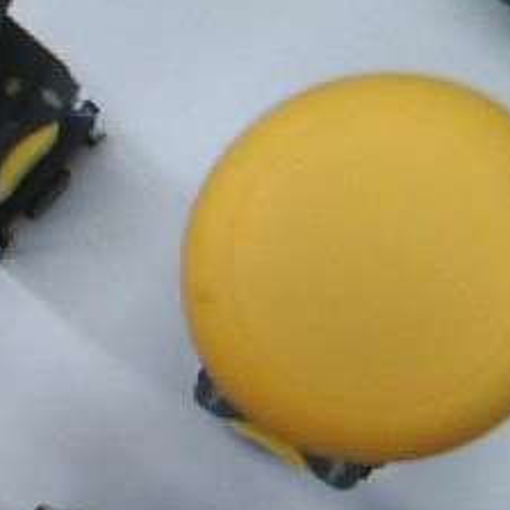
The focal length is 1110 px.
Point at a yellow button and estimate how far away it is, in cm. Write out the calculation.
Pixel: (385, 242)
Opposite edges: (383, 76), (383, 461)
Apparent size = 461 - 76 = 385 px
Actual size ≈ 3.7 cm
Depth = focal length × actual size / apparent size = 1110 × 3.7 / 385 = 10.7 cm
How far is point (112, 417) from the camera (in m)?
0.187
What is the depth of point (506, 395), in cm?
10.6
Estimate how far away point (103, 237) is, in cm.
18.9
